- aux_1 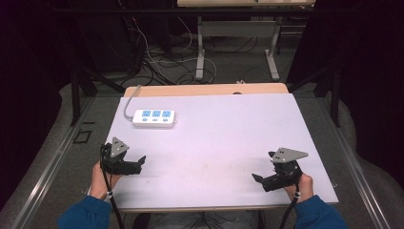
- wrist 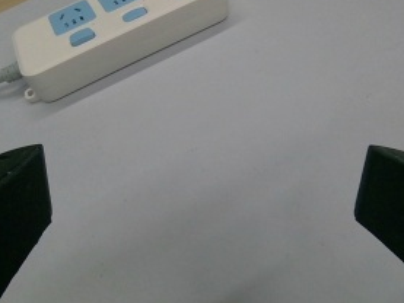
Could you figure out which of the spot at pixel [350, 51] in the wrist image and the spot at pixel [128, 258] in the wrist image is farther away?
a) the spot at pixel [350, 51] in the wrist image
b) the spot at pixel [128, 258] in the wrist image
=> a
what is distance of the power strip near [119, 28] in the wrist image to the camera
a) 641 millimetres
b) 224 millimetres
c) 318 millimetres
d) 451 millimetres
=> b
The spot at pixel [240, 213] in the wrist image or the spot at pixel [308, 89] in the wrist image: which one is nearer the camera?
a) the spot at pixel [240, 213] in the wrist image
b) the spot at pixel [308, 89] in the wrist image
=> a
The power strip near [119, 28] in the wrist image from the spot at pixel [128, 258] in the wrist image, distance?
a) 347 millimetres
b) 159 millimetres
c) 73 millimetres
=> b
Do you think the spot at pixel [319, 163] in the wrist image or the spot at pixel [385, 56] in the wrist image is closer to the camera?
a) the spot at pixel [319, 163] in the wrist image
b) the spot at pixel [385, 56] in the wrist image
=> a
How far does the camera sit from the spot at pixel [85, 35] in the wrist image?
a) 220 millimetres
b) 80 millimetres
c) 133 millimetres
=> a
